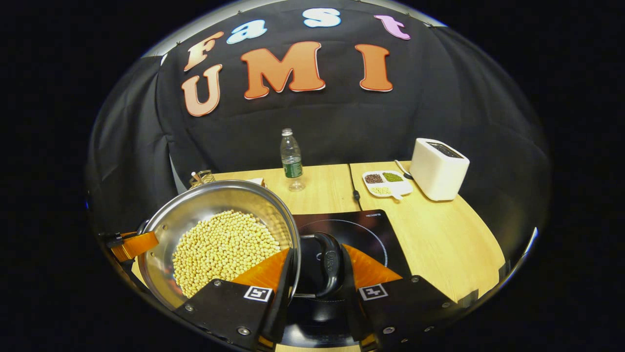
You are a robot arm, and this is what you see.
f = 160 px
For the white toaster @ (438, 168) and the pot @ (210, 200), how much farther from the camera is the first (cm)? Number only.
Answer: 9.5
how much further is the point at (238, 164) than the black induction cooktop @ (364, 229) from the cam
Use cm. Number only.
Answer: 50.7
how far away is the pot @ (210, 200) from the point at (258, 155)
Use cm. Number only.
Answer: 56.7
Would you say the wooden table @ (439, 239) lies more than 60 cm from where the camera is? Answer yes or no.
Answer: No
Estimate the distance that separates the white toaster @ (438, 168) and the black induction cooktop @ (364, 229). Use cm. Number only.
Answer: 29.6
Depth check: which is nearer the camera, the point at (194, 191) or the point at (266, 173)?
Answer: point at (194, 191)
The point at (238, 164) and the wooden table @ (439, 239): distance (cm)? Number only.
Answer: 95.3
What depth does the camera see the point at (346, 258) at (cm)? Number only.
Answer: 11.0
